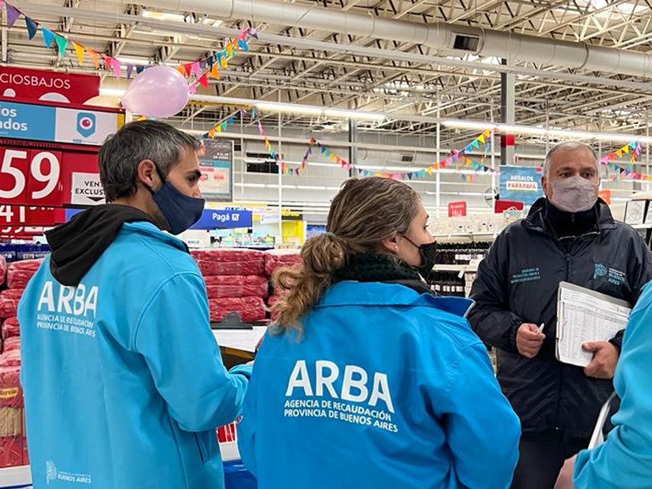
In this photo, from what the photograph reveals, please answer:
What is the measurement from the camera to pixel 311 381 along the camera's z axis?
61.7 inches

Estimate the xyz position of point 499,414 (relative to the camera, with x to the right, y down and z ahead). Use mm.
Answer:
(340, 333, 1490)

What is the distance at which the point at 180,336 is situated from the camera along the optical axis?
164 centimetres

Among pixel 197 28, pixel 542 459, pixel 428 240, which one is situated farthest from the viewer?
pixel 197 28

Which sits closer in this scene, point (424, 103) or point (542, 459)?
point (542, 459)

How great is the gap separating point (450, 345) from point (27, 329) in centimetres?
106

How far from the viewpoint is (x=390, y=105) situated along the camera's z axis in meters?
21.7

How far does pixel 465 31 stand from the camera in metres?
12.3

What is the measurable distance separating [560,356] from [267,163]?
18.8 metres

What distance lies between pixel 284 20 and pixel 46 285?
988 centimetres

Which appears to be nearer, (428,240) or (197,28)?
(428,240)

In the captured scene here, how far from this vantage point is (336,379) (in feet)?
5.04

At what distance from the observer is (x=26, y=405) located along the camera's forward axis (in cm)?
194

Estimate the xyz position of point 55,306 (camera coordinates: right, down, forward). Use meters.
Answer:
(-0.61, 0.14, 1.83)

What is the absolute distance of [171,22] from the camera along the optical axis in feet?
32.7

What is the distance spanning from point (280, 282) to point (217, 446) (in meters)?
0.46

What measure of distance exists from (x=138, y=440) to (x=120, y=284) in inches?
13.1

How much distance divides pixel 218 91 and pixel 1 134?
1830 centimetres

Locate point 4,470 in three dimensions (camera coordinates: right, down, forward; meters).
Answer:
(-0.87, 0.61, 2.19)

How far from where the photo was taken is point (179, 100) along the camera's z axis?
5056mm

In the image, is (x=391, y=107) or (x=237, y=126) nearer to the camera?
(x=391, y=107)

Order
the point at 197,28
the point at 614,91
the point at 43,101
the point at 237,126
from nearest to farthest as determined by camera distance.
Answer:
the point at 43,101, the point at 197,28, the point at 614,91, the point at 237,126

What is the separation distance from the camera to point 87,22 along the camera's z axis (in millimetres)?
15034
